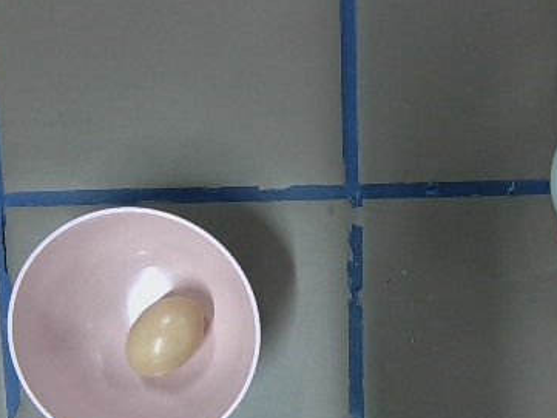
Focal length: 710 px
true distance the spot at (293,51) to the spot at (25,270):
216 mm
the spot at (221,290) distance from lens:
473 mm
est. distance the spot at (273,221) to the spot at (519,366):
196 mm
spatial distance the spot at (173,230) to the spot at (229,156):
70 mm
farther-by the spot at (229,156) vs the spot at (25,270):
63 mm
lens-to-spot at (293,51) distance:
475 mm
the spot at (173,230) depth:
442 mm
